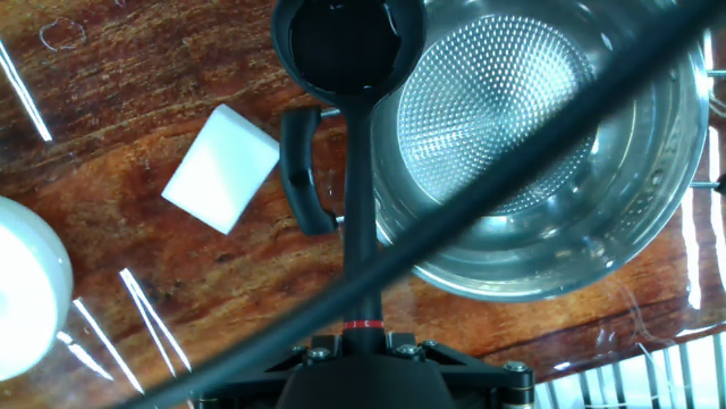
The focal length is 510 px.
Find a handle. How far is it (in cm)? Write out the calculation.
Location: (315, 222)
Endpoints: (296, 109), (314, 234)
Apparent span = √((314 - 296)² + (234 - 109)²) = 126 px
True span ≈ 10.1 cm
Distance from the camera = focal length × true span / apparent span = 510 × 10.1 / 126 = 40.9 cm
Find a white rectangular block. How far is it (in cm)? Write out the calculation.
Location: (233, 155)
Endpoints: (193, 215), (252, 125)
Apparent span = √((252 - 193)² + (215 - 125)²) = 108 px
True span ≈ 10.4 cm
Distance from the camera = focal length × true span / apparent span = 510 × 10.4 / 108 = 49.1 cm
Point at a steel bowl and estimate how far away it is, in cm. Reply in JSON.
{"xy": [515, 52], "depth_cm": 46.4}
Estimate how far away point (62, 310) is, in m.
0.477
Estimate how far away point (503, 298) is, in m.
0.454
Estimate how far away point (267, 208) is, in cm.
52.2
